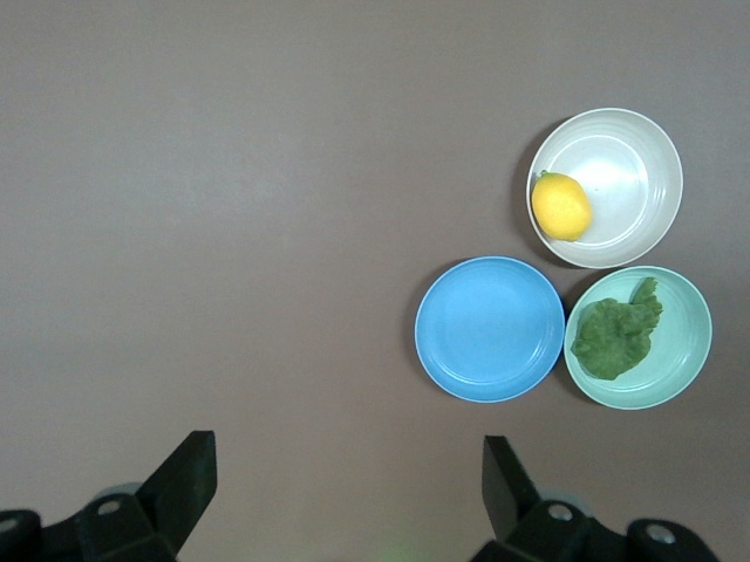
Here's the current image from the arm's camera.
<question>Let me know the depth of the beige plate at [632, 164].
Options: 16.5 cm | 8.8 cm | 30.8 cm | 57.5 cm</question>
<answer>57.5 cm</answer>
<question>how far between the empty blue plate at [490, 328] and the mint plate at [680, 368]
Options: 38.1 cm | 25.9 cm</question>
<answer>25.9 cm</answer>
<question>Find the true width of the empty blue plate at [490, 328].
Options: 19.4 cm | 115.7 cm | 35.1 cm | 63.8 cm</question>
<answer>19.4 cm</answer>
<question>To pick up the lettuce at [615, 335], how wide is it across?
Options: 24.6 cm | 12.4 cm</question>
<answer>12.4 cm</answer>
